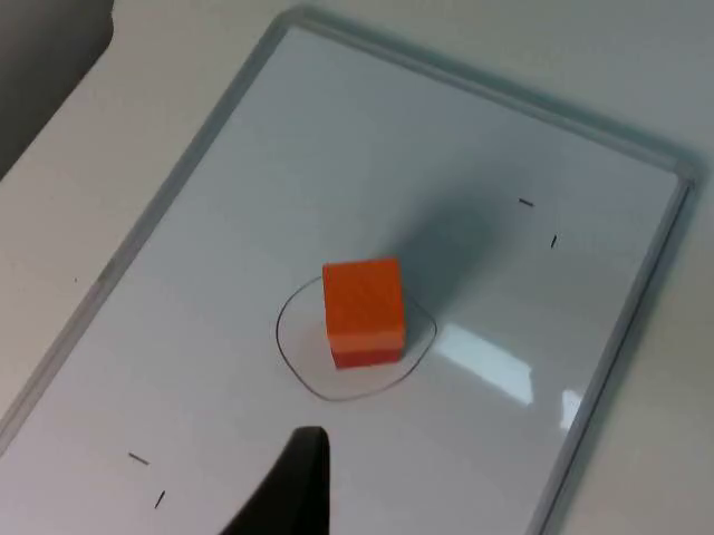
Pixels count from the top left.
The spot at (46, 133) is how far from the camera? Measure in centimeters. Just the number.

61.7

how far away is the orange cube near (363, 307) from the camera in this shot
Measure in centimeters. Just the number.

42.8

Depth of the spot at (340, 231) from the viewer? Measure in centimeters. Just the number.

55.9

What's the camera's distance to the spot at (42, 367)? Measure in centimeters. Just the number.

53.7

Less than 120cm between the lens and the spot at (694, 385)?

Yes

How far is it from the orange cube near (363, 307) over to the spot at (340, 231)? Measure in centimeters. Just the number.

14.3

